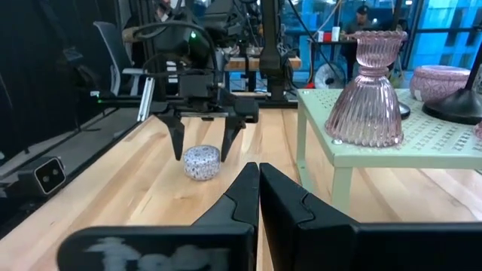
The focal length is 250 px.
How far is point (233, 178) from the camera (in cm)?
40.7
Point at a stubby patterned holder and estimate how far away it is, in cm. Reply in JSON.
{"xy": [201, 155], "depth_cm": 39.7}
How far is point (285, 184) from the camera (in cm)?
8.2
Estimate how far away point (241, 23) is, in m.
0.443
